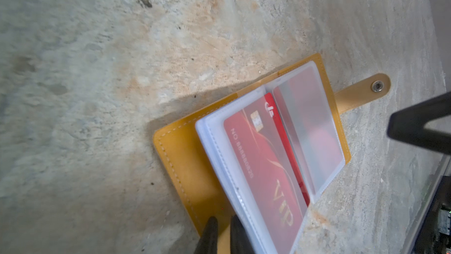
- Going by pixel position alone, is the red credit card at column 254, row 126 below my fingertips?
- No.
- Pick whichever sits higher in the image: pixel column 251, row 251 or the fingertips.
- In the image, the fingertips appear higher than pixel column 251, row 251.
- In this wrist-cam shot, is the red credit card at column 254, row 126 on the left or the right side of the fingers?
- With respect to the fingers, the red credit card at column 254, row 126 is located on the right.
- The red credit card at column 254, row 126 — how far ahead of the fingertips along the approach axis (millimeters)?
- The forward distance from the fingertips along the approach axis to the red credit card at column 254, row 126 is 25 mm.
